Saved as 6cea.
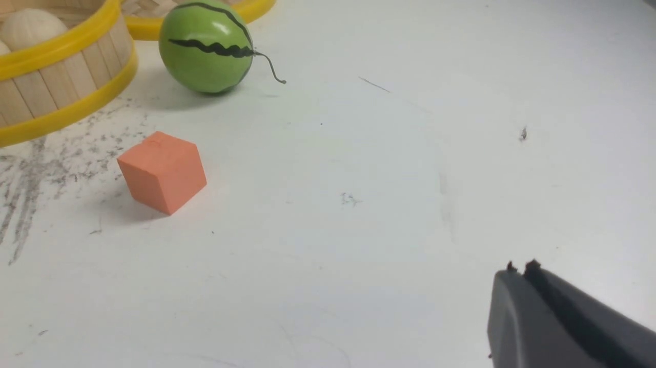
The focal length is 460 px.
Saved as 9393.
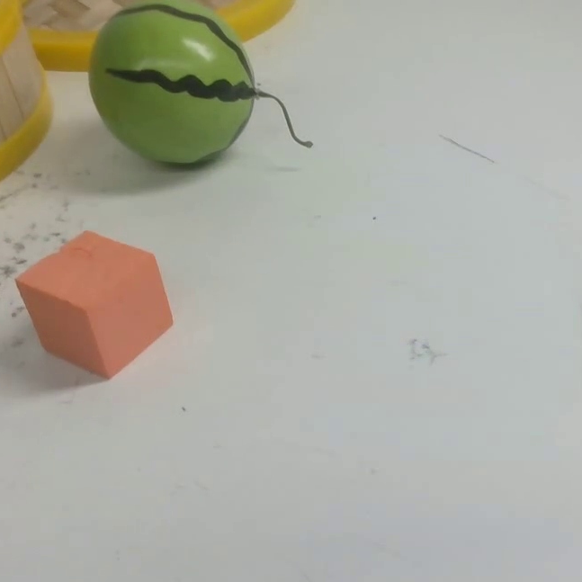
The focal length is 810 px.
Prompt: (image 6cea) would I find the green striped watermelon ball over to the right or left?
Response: left

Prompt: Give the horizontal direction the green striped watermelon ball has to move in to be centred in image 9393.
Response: right

